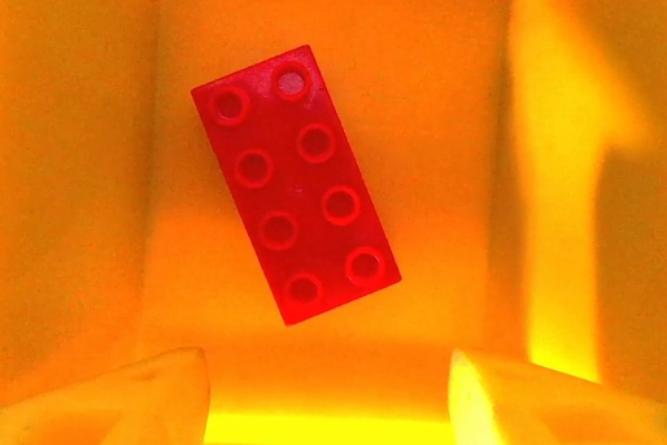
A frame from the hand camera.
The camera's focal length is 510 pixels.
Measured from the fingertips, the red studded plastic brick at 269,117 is 61 millimetres away.
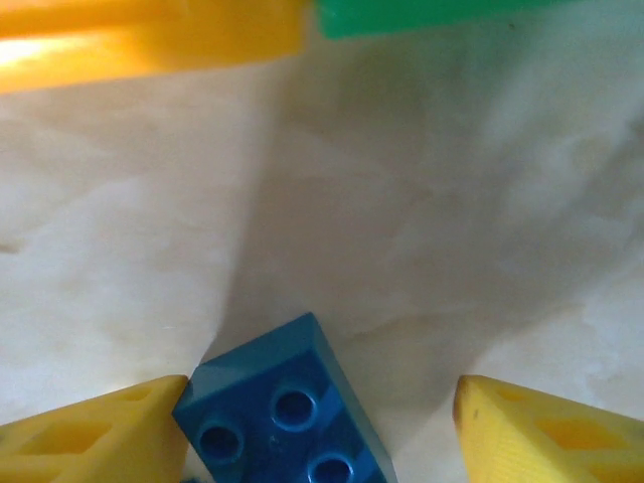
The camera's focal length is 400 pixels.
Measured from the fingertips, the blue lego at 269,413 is 19 millimetres away.
